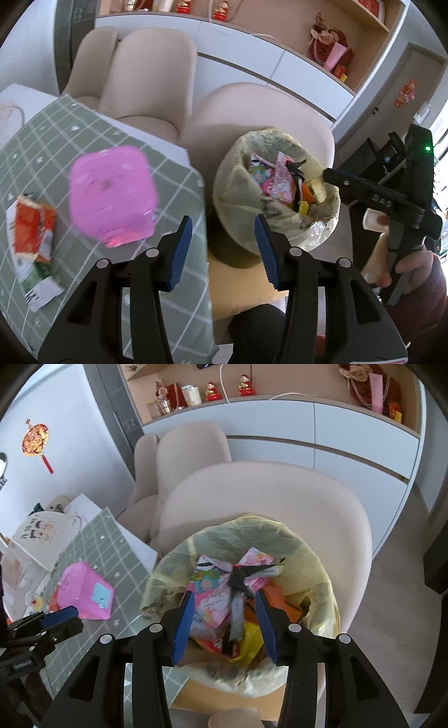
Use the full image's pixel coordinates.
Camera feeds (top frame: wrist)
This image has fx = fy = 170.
**Looking at this photo, what's the depth of the pink pack at (112, 196)?
[a] 117 mm
[b] 254 mm**
a

**How far is pixel (172, 104) from where the picture was taken?
[a] 112 mm
[b] 745 mm
[c] 396 mm
[d] 210 mm**
b

**Camera distance of pixel (143, 308)?
[a] 27 mm
[b] 18 mm
[c] 11 mm
[d] 43 mm**
d

**Determine whether pixel (148, 243) is positioned farther from the camera than pixel (240, 320).
[a] No
[b] Yes**
a

**What's the spatial distance between pixel (304, 282) and the pink pack at (112, 196)?
[a] 747 mm
[b] 139 mm
[c] 243 mm
[d] 426 mm**
b

**From where this photo was taken, how far away is pixel (171, 306)?
[a] 1547 mm
[b] 152 mm
[c] 714 mm
[d] 330 mm**
b

**how about pixel (304, 282), is it farther than 20 mm from the camera
[a] No
[b] Yes**
b

**Estimate the camera's range to pixel (167, 85).
[a] 676 mm
[b] 334 mm**
a

